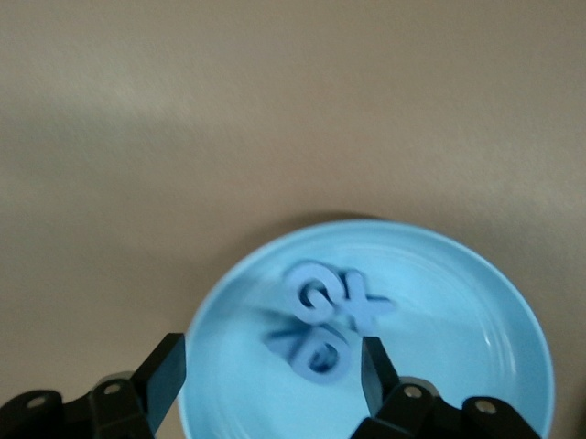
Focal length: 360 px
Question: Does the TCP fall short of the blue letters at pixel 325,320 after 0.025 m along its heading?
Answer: yes

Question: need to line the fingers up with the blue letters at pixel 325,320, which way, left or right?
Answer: right

